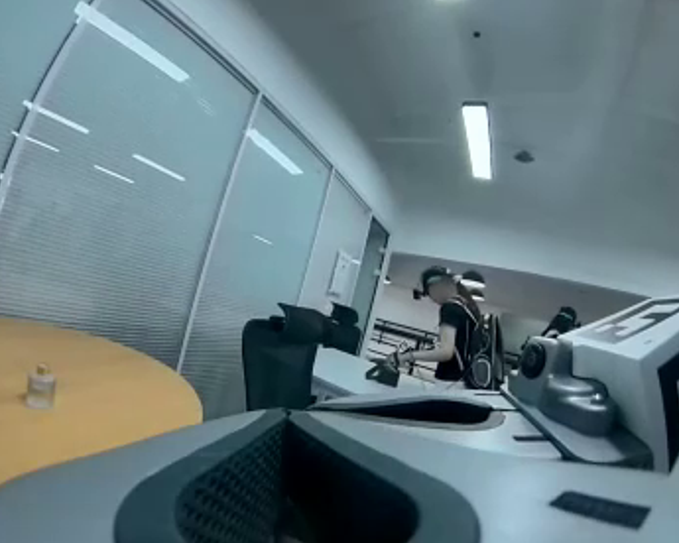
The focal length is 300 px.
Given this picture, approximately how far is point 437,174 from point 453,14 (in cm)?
233.0

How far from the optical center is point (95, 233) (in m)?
1.038

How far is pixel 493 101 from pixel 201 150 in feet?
9.593

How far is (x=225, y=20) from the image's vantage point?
1340mm

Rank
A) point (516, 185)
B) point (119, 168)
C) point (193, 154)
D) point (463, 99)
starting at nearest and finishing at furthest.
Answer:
1. point (119, 168)
2. point (193, 154)
3. point (463, 99)
4. point (516, 185)

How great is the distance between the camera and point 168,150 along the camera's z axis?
127.2 centimetres

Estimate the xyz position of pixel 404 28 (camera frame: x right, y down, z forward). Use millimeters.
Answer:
(637, -2112, 2189)

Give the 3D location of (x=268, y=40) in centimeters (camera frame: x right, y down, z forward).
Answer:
(-42.8, -157.3, 166.6)

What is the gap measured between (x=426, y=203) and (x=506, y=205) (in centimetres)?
114.6

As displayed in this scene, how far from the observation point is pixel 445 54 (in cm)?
237.9

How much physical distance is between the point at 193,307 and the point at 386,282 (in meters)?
3.694

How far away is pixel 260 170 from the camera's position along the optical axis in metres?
1.862

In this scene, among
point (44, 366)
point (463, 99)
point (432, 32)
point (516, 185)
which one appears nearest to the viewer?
point (44, 366)

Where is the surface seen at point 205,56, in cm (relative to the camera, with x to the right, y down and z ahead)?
(-69.6, -120.1, 131.0)

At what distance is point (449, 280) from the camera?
1.709 metres

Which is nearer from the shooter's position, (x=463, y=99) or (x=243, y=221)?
(x=243, y=221)

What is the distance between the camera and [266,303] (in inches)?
86.08

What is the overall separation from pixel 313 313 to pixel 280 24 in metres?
2.016

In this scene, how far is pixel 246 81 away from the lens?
158.0 cm

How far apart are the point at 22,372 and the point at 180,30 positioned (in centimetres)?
166.8

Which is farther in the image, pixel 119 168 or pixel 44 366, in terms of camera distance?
pixel 119 168

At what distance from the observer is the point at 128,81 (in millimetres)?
1003

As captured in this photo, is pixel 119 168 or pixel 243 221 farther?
pixel 243 221
